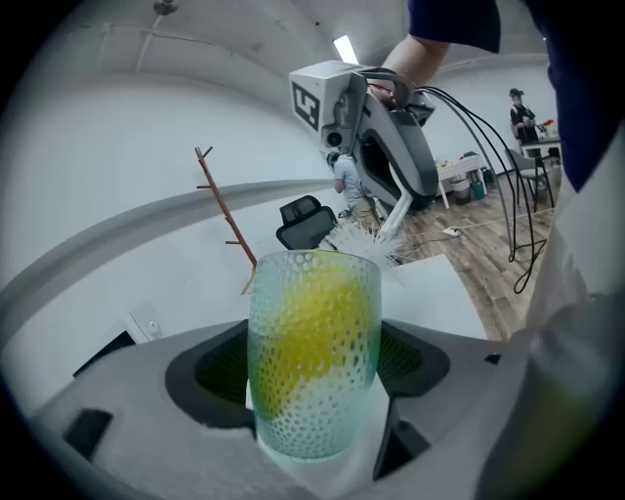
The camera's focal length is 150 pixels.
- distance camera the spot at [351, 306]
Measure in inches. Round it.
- 2 in.
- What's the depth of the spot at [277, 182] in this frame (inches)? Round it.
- 60 in.
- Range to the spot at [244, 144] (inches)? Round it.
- 48 in.
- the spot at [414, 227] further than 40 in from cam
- Yes.
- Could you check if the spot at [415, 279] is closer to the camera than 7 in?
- No.
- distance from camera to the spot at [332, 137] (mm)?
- 145 mm.
